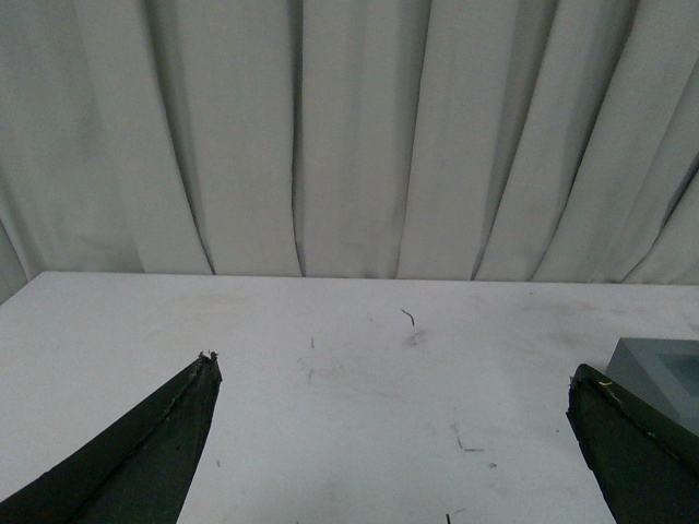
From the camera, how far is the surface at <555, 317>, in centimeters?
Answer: 55.7 centimeters.
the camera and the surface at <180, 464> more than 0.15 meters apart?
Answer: No.
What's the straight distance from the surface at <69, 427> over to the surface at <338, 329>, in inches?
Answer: 11.1 inches.
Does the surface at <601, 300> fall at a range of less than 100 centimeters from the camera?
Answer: Yes.
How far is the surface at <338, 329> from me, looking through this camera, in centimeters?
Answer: 52.2 centimeters.
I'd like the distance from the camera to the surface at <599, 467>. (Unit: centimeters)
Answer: 8.8 centimeters.
